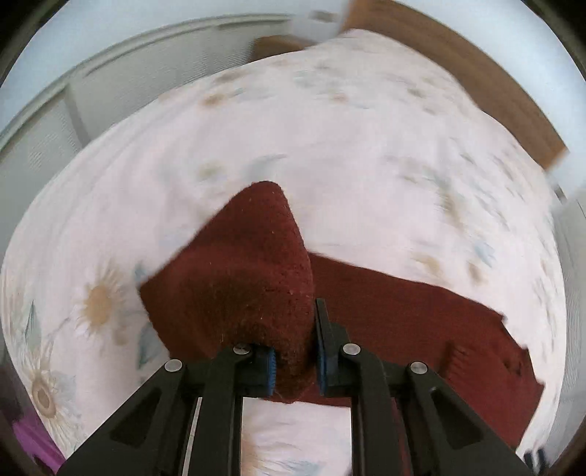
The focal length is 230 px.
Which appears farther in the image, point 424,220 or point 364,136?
point 364,136

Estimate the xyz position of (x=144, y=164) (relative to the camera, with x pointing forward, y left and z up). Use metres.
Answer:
(0.289, 0.246, 0.134)

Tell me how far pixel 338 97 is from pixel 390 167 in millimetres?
274

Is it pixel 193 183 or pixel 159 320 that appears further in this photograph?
pixel 193 183

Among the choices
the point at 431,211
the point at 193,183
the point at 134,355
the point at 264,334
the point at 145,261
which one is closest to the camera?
the point at 264,334

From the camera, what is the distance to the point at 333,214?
318mm

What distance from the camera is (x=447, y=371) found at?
238mm

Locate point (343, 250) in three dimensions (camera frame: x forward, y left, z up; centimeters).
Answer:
(29.5, -6.3, -0.5)

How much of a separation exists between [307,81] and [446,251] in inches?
22.02

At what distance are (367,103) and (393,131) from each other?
0.436 ft

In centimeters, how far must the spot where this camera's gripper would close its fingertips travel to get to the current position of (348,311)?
13.5

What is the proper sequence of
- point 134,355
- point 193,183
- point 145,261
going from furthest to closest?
1. point 193,183
2. point 145,261
3. point 134,355

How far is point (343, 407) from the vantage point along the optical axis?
0.202 metres

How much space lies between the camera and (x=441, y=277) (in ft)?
1.012

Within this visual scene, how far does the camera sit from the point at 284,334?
8.5cm

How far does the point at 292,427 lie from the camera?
190mm

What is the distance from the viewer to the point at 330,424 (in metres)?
0.191

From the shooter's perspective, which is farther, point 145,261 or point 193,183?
point 193,183

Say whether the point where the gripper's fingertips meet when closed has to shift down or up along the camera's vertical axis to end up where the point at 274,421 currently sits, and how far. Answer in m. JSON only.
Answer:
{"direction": "down", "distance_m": 0.155}

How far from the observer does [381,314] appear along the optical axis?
25.3 centimetres

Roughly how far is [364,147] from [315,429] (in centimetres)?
47.5

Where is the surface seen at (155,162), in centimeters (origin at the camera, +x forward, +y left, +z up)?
(29.5, 22.7, 13.7)

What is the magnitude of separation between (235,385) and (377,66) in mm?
1142

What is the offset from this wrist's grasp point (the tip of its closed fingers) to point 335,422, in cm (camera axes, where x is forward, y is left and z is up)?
(6.1, -4.5, -15.9)

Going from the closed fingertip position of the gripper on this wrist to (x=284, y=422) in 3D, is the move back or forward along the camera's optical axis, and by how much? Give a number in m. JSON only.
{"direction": "forward", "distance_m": 0.060}

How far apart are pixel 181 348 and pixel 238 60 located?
1592mm

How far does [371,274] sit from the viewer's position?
26.9 cm
